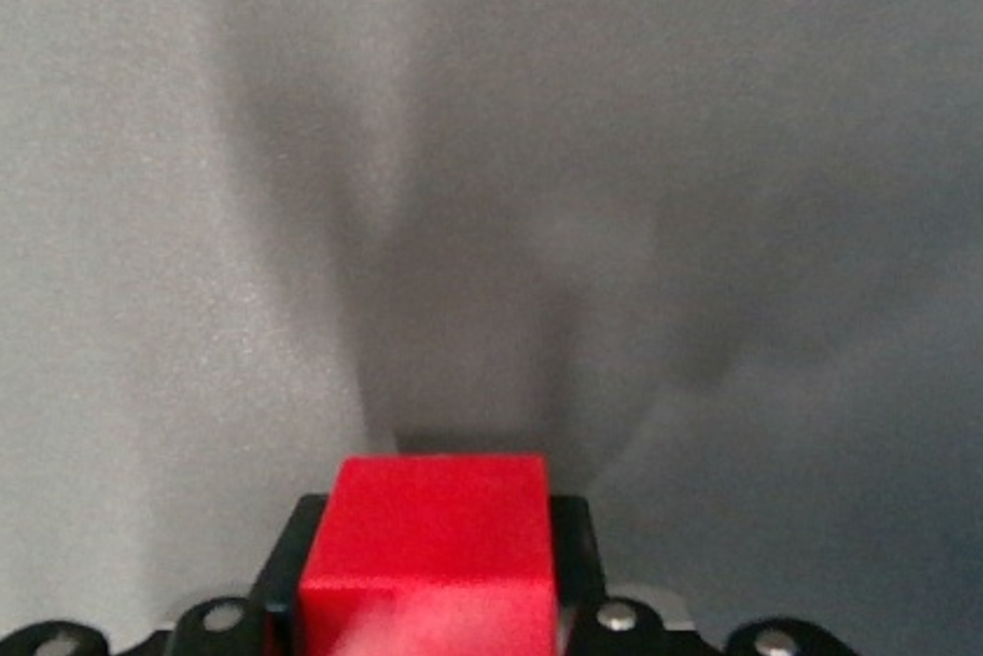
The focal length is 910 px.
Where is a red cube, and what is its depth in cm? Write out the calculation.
Location: (426, 587)
Edges: (305, 624), (557, 618)
Apparent size = sqrt((557 - 305)^2 + (624 - 618)^2) = 252 px
Real size: about 3.3 cm
Distance from the camera = focal length * real size / apparent size = 910 * 3.3 / 252 = 11.9 cm
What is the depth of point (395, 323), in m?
0.17
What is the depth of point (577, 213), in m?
0.16
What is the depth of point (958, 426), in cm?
17.1
